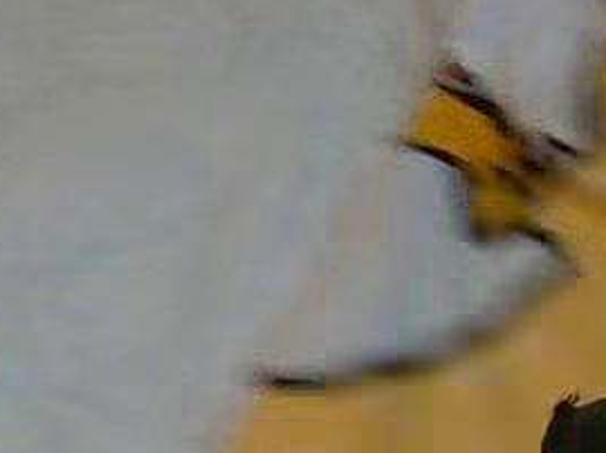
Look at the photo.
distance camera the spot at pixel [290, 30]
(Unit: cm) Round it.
About 50 centimeters.
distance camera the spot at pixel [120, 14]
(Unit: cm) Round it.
About 54 centimeters.
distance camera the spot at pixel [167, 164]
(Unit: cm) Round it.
About 41 centimeters.
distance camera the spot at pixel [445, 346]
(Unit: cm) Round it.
About 30 centimeters.
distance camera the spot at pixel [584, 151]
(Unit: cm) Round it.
About 36 centimeters.
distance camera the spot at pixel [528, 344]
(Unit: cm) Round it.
About 29 centimeters.
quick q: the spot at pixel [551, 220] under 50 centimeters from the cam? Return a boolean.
True
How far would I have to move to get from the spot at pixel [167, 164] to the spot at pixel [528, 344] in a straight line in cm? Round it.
About 19 centimeters.
